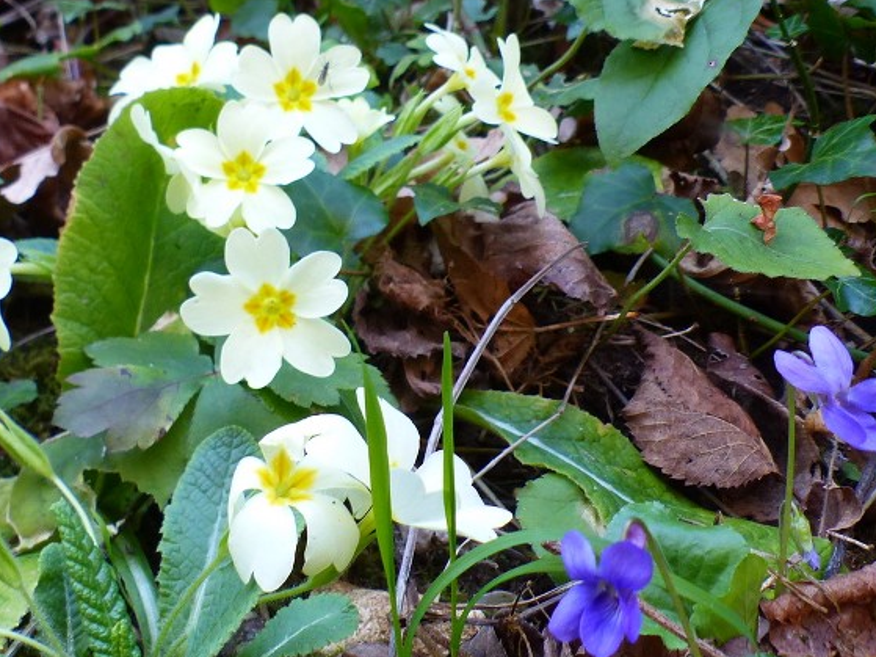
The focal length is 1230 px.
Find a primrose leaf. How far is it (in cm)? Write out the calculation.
Pixel: (129, 234)
Edge pixels: (80, 369), (177, 90)
Size in pixels = √((177 − 80)² + (369 − 90)²) = 295 px
Physical size ≈ 7.0 cm
Depth = focal length × physical size ÷ size in pixels = 1230 × 7.0 ÷ 295 = 29.2 cm
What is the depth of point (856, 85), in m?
0.324
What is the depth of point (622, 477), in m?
0.258
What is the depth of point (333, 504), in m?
0.213
